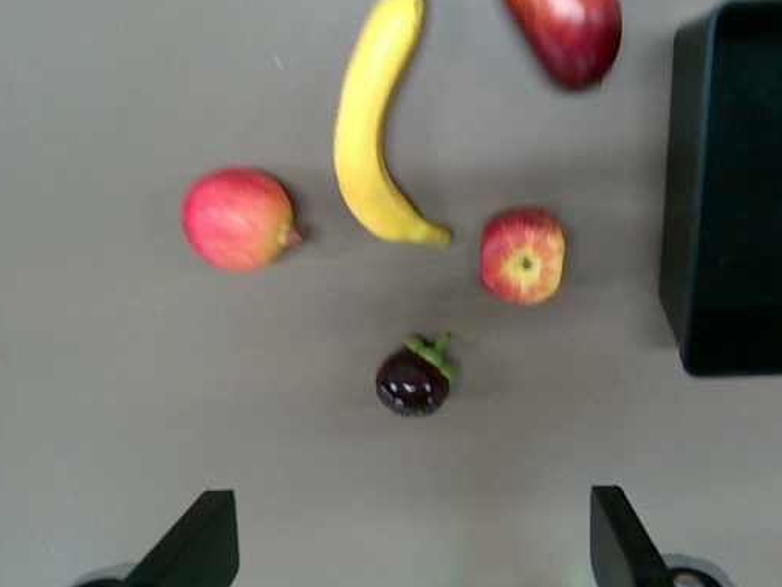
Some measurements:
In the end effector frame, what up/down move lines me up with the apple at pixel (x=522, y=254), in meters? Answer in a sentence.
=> Move 0.053 meters up.
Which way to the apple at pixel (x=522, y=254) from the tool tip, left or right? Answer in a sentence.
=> I'm going with right.
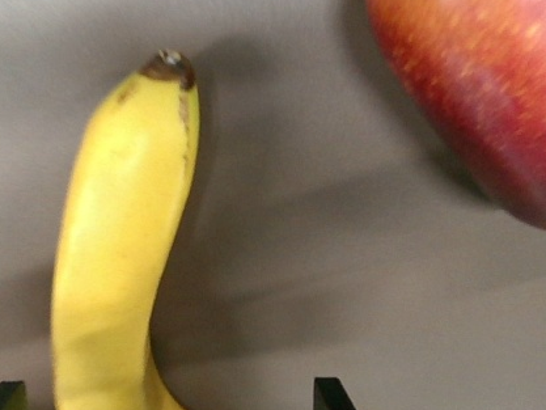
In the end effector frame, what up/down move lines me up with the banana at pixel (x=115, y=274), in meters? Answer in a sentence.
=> Move 0.042 meters up.
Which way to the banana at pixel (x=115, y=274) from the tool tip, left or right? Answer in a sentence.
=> I'm going with left.
